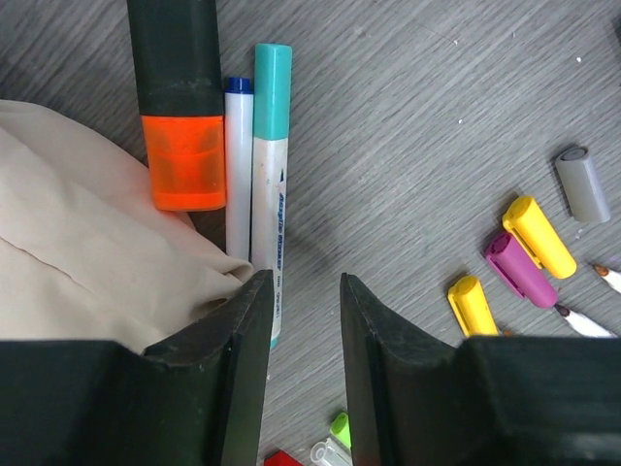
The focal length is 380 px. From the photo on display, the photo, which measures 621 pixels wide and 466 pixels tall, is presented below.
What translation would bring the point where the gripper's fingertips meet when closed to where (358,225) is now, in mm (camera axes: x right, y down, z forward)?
(22, -20, 8)

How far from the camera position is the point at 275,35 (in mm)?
128

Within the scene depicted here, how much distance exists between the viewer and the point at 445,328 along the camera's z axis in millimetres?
182

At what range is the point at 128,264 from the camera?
10.5 cm

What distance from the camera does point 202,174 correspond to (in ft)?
0.427

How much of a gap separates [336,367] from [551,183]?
0.127 m

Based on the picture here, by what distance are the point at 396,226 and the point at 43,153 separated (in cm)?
12.5

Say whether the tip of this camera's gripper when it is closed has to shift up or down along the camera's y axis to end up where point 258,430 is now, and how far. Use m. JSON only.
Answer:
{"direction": "down", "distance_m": 0.043}

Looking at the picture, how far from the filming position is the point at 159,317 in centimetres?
11.1

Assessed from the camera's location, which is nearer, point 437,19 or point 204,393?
point 204,393

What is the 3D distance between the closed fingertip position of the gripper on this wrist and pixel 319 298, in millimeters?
26

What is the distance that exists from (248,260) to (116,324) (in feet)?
0.177

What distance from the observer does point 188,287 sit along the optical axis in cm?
11.3

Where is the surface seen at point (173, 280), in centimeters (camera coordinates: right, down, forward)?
(-4.0, 1.3, 11.0)

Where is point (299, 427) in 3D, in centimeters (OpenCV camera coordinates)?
(-0.6, 10.4, 20.4)

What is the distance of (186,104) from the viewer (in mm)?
120

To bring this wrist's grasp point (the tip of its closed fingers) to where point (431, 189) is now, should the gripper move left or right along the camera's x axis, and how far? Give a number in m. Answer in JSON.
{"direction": "right", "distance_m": 0.051}

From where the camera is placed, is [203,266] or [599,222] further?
[599,222]

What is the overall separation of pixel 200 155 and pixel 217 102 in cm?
1.8

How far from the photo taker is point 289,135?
0.142 meters

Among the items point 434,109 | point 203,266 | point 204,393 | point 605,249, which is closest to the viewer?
point 204,393

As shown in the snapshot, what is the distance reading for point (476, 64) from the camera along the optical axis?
0.135m

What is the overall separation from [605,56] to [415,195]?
82 millimetres

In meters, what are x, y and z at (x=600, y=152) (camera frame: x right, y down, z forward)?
(0.115, -0.032, 0.150)

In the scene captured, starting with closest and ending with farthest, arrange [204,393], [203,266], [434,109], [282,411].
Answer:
[204,393], [203,266], [434,109], [282,411]

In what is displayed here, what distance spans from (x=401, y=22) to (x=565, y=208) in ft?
0.336
